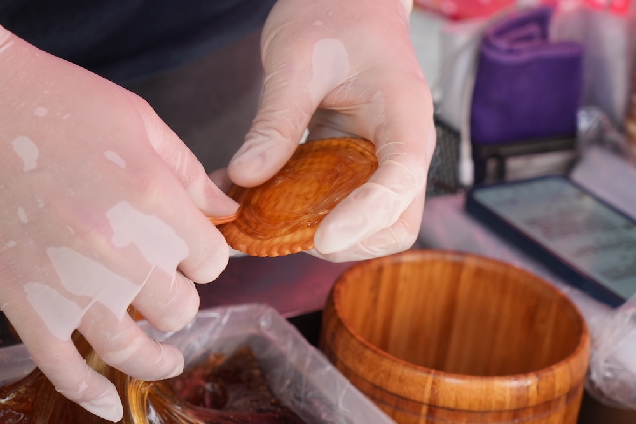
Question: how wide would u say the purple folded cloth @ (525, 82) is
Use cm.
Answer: 8.2 cm

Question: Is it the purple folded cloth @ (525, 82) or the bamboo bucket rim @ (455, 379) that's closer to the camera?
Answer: the bamboo bucket rim

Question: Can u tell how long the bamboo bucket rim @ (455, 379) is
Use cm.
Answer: 12.2 cm

